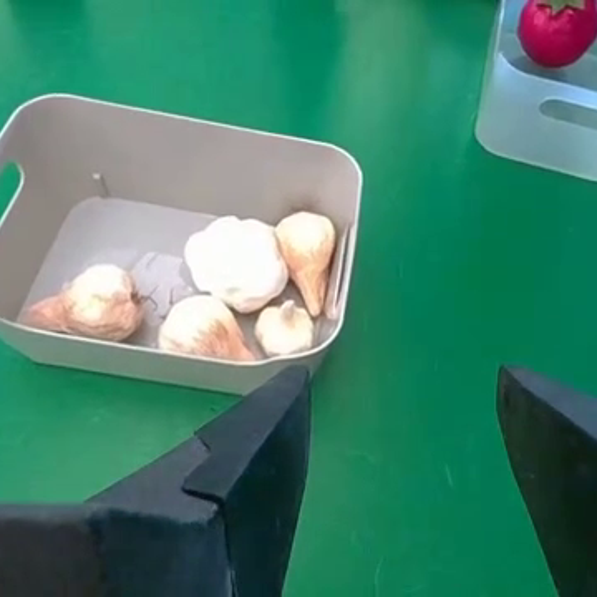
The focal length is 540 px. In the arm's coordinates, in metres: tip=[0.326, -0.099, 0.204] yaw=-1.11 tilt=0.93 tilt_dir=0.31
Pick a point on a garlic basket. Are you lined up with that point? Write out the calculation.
Garlic basket: pixel (150, 249)
Going straight down, the gripper lands at: (296, 549)
Offset right in the picture ≈ -0.108 m
Offset up in the picture ≈ 0.179 m
Picture right, in the arm's axes = (cos(yaw), sin(yaw)) = (cos(-1.11), sin(-1.11)) = (0.445, -0.896)
Picture up, in the arm's axes = (-sin(yaw), cos(yaw)) = (0.896, 0.445)
Move = offset right × picture right + offset up × picture up = -0.108 × (0.445, -0.896) + 0.179 × (0.896, 0.445) = (0.112, 0.176) m
New position = tip + move = (0.326, -0.099) + (0.112, 0.176) = (0.438, 0.077) m
Distance to move = √(0.112² + 0.176²) = 0.209 m
Lined up (within 0.02 m)? 0.209 ≥ 0.02, so no
